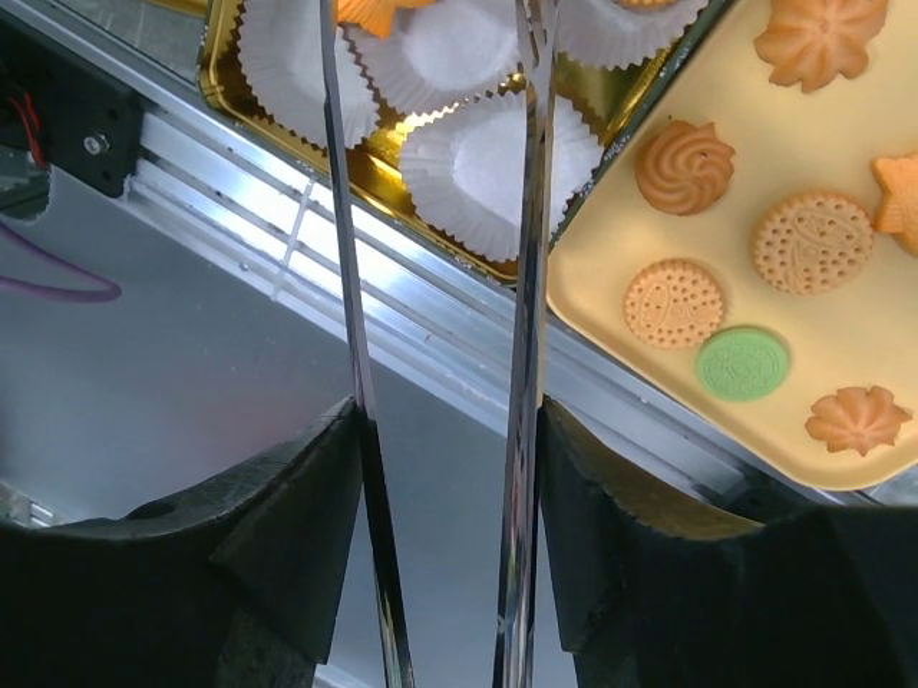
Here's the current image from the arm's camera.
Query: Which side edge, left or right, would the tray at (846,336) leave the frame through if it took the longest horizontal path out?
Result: left
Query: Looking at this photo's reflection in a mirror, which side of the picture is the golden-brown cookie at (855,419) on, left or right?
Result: left
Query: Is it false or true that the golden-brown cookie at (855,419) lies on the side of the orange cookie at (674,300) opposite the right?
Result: false
